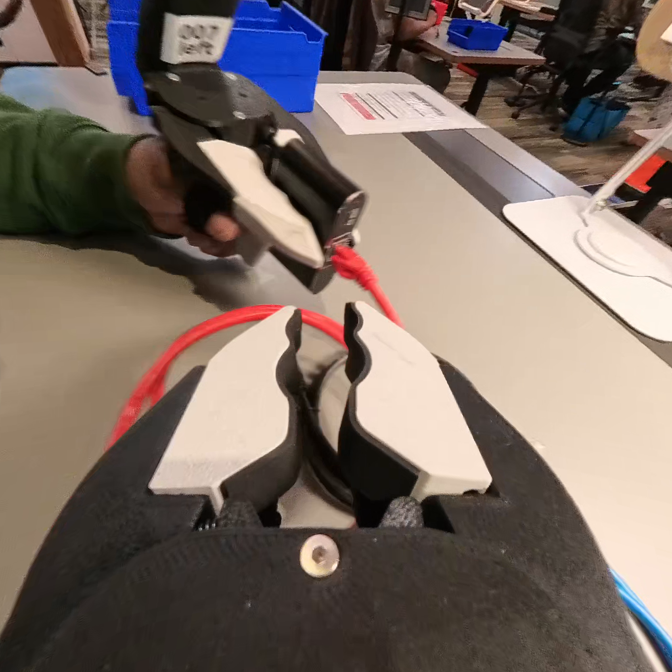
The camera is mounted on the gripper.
Between the printed sheet located at [392, 107] and pixel [240, 165], the one that comes first in depth is pixel [240, 165].
Straight-line distance, the large blue bin located at [274, 52] to the printed sheet located at [392, 107]: 9.5 inches.
Of pixel [566, 19] and the large blue bin located at [274, 52], the lower depth value goes to the large blue bin located at [274, 52].
From the camera's viewpoint, the closer of pixel [18, 73] and pixel [471, 486] is pixel [471, 486].
The distance from pixel [240, 165] to pixel [648, 542] is 12.9 inches.
The distance from the camera to pixel [648, 542] is 8.0 inches.
